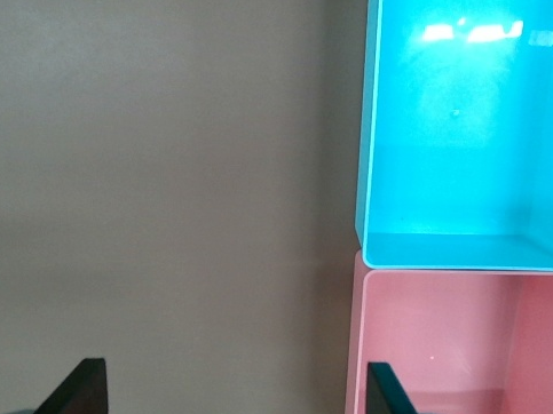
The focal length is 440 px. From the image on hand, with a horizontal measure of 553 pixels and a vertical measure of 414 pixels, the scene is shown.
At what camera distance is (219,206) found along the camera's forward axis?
552 mm

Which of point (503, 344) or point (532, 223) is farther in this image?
point (503, 344)

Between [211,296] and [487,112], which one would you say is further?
[211,296]

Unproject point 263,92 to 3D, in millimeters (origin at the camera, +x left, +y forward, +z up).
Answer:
(15, 521, 135)

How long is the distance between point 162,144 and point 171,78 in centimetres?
7.9

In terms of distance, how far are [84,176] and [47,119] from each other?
7.9 centimetres

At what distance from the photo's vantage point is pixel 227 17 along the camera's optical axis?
502 millimetres

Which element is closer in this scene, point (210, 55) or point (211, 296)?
point (210, 55)

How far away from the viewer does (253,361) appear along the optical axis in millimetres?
602

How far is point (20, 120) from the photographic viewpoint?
1.724ft

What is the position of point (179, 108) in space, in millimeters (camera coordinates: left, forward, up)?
(116, 524, 118)

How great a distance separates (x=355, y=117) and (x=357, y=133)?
0.019 meters

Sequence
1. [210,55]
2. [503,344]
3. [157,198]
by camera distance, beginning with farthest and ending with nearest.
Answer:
[503,344] > [157,198] > [210,55]

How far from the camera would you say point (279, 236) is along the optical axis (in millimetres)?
562

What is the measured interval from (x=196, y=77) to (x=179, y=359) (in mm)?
372

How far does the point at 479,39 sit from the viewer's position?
510 millimetres

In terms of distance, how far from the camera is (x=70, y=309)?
0.581 meters

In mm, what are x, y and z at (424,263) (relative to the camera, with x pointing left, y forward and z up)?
(-157, 474, -60)

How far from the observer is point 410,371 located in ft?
1.985

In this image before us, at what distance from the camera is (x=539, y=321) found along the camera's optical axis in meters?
0.544

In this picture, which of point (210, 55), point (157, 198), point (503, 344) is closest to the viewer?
point (210, 55)

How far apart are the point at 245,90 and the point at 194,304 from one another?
282 mm

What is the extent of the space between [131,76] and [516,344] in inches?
23.62
